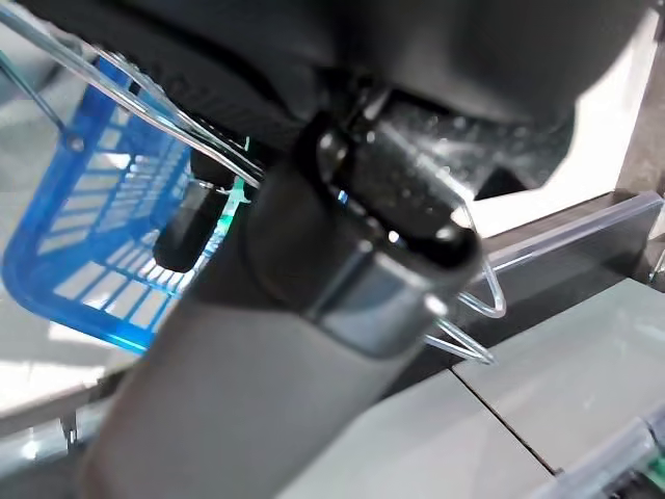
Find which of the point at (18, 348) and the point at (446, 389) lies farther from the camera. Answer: The point at (446, 389)
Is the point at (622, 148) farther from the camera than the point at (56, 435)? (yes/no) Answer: Yes
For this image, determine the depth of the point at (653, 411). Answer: 17.8 inches
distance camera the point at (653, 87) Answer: 34.2 inches
